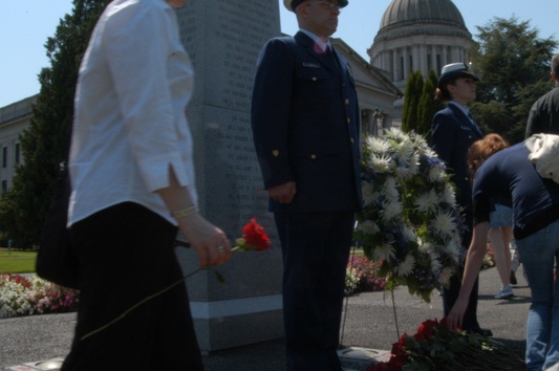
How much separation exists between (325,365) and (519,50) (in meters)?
56.1

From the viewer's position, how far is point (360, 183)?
480 cm

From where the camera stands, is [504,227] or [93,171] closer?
[93,171]

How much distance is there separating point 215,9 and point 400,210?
2.03 meters

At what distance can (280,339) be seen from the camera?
20.3 feet

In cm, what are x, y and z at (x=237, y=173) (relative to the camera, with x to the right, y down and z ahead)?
(-30, -9, 600)

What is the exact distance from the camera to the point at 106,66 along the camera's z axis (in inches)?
99.6

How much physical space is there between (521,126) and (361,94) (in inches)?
769

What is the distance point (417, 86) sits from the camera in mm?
55469

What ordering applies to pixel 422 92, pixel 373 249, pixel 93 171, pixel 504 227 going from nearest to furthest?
pixel 93 171, pixel 373 249, pixel 504 227, pixel 422 92

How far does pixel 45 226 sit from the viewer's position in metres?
2.55

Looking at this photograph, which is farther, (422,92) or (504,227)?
(422,92)

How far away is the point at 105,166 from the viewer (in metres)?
2.47

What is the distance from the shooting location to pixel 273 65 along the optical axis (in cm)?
466

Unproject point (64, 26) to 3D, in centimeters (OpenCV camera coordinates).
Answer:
(-946, -705, 3770)

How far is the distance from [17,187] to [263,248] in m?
37.5

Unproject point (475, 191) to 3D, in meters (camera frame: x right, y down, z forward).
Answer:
(1.18, 0.03, 4.79)

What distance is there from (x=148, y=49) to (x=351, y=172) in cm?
245

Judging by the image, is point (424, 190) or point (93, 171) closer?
point (93, 171)

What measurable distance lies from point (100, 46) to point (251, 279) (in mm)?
3679

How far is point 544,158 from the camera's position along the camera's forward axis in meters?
4.36

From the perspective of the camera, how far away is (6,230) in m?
45.0

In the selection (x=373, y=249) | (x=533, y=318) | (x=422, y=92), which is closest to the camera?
(x=533, y=318)
